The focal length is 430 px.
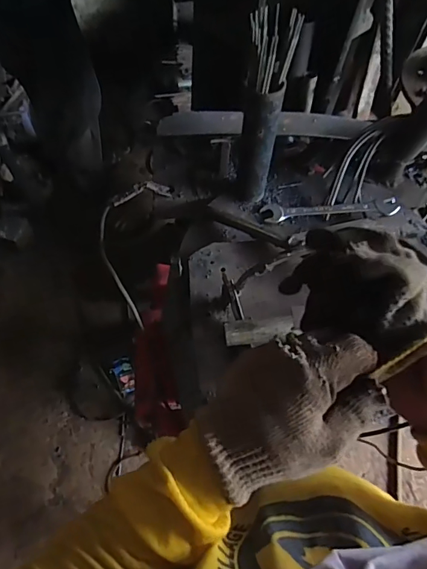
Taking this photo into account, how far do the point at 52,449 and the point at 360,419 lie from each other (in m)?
1.23

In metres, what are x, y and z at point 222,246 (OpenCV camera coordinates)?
(0.013, -0.059, 0.673)

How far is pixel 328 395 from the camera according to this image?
0.963ft

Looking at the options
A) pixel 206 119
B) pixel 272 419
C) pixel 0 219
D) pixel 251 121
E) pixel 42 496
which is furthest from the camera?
pixel 0 219

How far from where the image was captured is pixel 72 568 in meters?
0.29

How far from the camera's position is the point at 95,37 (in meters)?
1.88

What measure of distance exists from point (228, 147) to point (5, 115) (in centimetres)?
138.8

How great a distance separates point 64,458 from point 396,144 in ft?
3.96

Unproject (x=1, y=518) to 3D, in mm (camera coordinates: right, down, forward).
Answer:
(-609, 671, 1191)

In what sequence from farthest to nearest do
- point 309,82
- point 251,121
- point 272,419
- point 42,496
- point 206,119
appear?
point 42,496 → point 309,82 → point 206,119 → point 251,121 → point 272,419

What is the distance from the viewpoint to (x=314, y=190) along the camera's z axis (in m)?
0.76

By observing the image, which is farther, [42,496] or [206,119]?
[42,496]

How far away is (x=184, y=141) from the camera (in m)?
0.81

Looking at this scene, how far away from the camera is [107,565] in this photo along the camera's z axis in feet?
0.94

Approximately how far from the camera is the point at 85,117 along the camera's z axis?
1.27 metres

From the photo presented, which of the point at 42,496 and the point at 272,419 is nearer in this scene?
the point at 272,419

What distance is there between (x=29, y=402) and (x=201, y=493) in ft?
4.01

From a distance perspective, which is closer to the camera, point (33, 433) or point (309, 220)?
point (309, 220)

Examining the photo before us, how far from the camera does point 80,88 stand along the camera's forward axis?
118.7 centimetres

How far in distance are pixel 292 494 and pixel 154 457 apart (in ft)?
0.45

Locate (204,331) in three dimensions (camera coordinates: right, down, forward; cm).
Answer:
(-1.4, 6.7, 61.0)

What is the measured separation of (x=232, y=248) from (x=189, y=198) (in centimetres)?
14.7

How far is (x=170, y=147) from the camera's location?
31.80 inches
